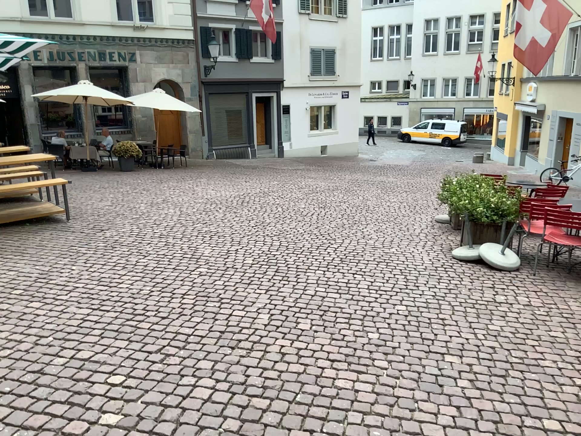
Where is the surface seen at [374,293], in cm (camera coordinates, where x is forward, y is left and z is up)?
(468, -86, -72)

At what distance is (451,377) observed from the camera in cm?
305

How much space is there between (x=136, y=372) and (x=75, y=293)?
5.85 feet

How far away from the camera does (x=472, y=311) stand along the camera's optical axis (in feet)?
13.9

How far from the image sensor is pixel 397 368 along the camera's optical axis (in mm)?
3145

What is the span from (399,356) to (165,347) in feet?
5.28

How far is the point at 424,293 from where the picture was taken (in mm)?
4711

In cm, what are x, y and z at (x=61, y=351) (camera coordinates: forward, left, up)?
(320, 149, -89)

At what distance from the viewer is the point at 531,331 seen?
3848mm

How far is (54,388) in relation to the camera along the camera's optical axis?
9.00ft

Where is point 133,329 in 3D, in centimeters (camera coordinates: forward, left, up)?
(361, 113, -83)

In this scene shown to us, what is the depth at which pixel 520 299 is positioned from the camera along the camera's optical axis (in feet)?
15.1

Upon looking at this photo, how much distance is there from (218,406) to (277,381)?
44 cm

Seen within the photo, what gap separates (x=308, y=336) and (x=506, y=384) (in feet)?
4.46

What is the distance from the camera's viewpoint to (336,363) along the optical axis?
10.5ft

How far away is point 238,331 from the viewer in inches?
144
